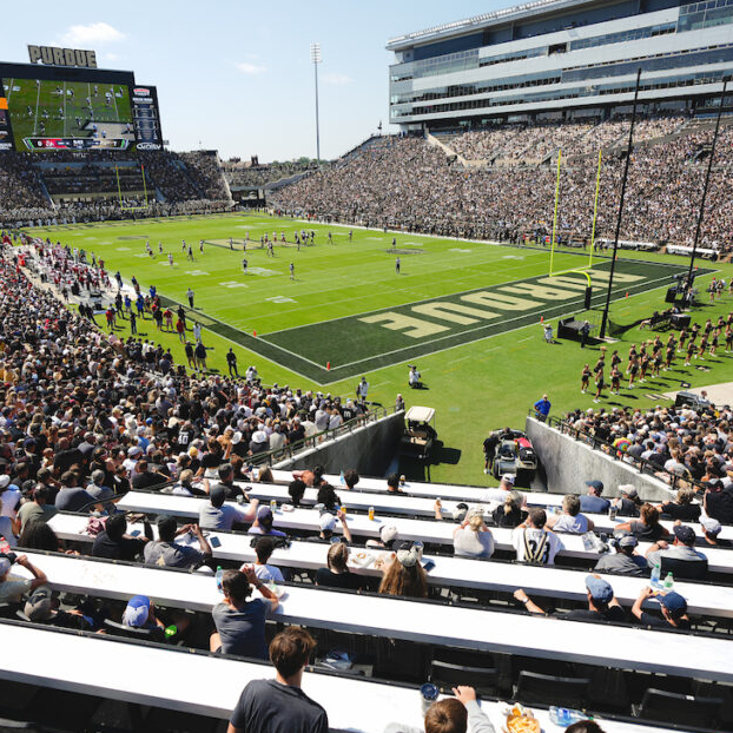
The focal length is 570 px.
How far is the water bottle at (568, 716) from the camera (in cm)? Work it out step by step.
Endpoints: (548, 712), (588, 718)
True span: about 26.9 cm
Apparent span = sqrt((588 - 548)^2 + (718 - 712)^2) = 40 px
Depth = focal length * true span / apparent span = 570 * 26.9 / 40 = 383.3 cm
